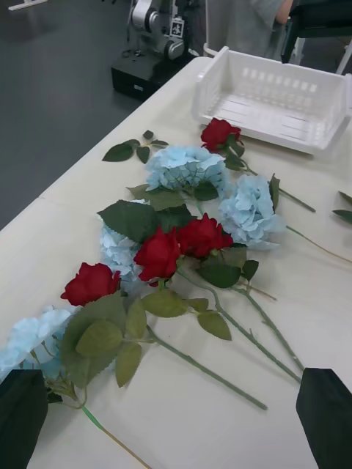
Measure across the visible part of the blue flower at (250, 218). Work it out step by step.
Real span ≈ 12.7 cm
Opposite edges: (236, 183), (263, 248)
Span in the image = √((263 − 236)² + (248 − 183)²) = 70 px
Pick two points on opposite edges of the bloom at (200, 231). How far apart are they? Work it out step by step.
Real span ≈ 5.9 cm
Opposite edges: (195, 220), (209, 253)
Span in the image = √((209 − 195)² + (253 − 220)²) = 36 px
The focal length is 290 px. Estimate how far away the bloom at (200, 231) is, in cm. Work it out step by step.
Depth = focal length × real span / span in the image = 290 × 5.9 / 36 = 47.5 cm
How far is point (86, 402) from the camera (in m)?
0.358
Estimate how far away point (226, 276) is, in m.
0.451
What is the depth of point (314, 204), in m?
0.612
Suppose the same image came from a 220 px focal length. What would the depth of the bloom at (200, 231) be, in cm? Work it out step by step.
Depth = focal length × real span / span in the image = 220 × 5.9 / 36 = 36.1 cm
